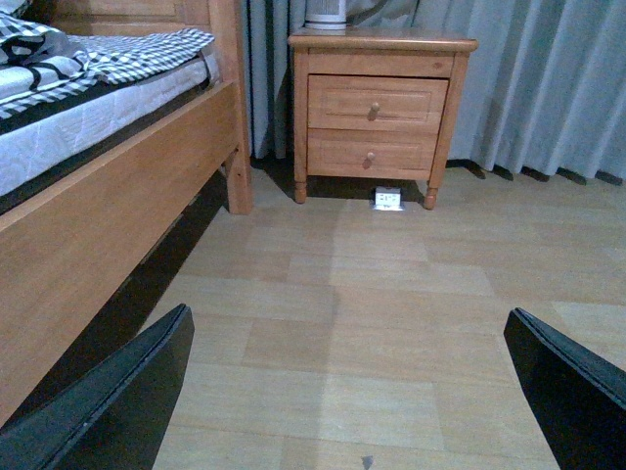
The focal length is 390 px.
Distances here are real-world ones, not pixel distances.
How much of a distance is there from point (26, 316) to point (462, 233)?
103.1 cm

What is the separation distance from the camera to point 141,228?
1.900ft

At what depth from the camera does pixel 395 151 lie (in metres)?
1.12

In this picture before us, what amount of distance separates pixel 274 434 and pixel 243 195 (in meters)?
0.73

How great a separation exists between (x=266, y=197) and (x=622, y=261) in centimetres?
102.8

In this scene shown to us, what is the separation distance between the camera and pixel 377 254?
102.4 cm

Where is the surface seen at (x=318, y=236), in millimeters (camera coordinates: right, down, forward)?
(16, -12, 1096)

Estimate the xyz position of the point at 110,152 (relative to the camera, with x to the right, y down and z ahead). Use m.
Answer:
(-0.264, -0.115, 0.506)

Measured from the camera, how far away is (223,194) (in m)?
1.33

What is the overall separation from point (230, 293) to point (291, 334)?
190mm

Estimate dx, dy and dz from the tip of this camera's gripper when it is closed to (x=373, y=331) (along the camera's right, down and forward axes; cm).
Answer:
(11.3, 16.1, 68.2)

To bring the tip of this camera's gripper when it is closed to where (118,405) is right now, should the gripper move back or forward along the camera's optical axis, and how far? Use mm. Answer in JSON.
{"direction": "back", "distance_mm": 33}

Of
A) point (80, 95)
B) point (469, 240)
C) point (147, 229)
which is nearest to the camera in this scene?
point (80, 95)

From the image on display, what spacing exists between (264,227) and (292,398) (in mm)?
581

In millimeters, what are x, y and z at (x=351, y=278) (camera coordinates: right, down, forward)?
(93, 90, 931)

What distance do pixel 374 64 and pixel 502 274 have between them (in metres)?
0.62

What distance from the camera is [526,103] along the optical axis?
1.30 meters

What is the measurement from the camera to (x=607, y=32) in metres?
1.16

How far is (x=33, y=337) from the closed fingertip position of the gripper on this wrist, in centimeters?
41.6

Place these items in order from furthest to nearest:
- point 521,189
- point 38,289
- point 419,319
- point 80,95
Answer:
point 521,189 → point 419,319 → point 80,95 → point 38,289

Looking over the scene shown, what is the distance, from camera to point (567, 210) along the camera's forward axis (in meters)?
1.26

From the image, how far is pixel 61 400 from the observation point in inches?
2.54

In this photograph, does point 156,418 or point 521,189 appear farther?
point 521,189

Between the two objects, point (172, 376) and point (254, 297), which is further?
point (254, 297)

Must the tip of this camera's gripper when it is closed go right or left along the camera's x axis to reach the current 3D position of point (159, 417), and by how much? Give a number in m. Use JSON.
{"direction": "left", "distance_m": 0.042}

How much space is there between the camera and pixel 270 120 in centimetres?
143.7

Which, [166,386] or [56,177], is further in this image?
[56,177]
